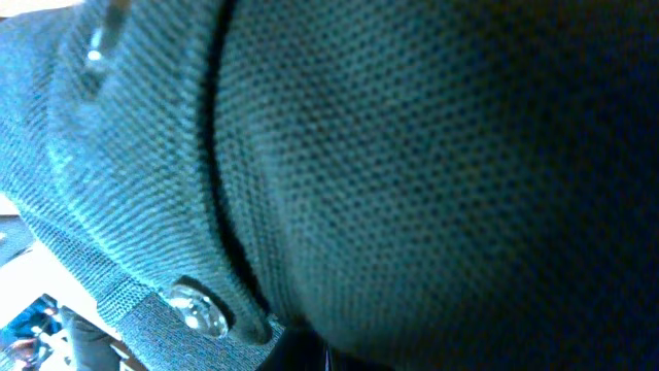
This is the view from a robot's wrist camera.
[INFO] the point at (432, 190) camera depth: 5.3 cm
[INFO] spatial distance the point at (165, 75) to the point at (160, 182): 2.2 cm
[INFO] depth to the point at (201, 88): 6.1 cm
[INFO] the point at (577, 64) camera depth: 4.6 cm
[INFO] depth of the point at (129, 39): 6.5 cm
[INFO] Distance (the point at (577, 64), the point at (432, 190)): 2.6 cm
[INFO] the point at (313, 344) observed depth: 6.5 cm
